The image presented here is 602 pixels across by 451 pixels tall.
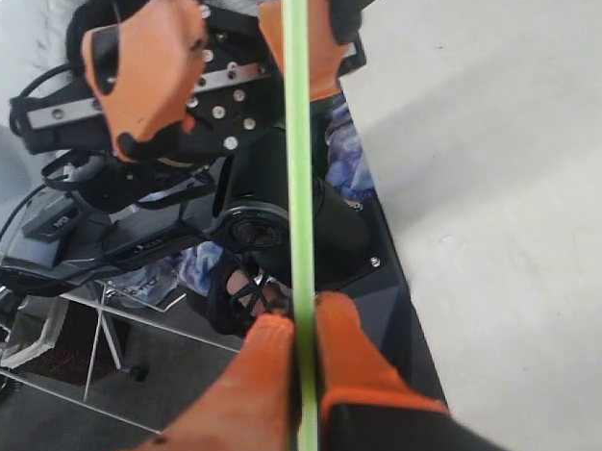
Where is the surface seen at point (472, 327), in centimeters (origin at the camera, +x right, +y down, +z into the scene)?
(13.9, 8.2, 39.0)

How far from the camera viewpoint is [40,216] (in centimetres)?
45.0

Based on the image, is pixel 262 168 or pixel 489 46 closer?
pixel 262 168

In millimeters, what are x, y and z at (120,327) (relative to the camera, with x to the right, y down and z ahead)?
(-812, 458, 2169)

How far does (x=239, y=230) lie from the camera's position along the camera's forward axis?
384 millimetres

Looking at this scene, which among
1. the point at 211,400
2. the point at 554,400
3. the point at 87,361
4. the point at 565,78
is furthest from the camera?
the point at 87,361

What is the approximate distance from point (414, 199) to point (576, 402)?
235 millimetres

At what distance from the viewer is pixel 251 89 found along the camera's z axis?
0.27m

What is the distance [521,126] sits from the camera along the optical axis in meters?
0.47

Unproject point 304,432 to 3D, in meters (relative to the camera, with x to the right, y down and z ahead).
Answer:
(0.001, 0.044, 0.105)

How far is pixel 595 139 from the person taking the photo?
0.41 m

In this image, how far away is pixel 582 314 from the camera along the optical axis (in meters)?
0.35

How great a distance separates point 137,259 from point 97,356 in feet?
5.98

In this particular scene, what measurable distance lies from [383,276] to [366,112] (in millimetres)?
261

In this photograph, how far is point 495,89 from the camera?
0.51 meters

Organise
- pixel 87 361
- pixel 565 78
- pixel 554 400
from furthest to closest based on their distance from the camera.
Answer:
1. pixel 87 361
2. pixel 565 78
3. pixel 554 400

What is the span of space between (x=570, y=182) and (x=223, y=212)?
0.965ft

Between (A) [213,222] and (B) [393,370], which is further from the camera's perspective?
(A) [213,222]

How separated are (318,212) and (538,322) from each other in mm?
191

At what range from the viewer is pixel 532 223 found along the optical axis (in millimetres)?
407

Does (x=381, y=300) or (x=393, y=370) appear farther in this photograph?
(x=381, y=300)

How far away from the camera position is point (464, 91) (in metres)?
0.54

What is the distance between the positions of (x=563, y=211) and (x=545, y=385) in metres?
0.14
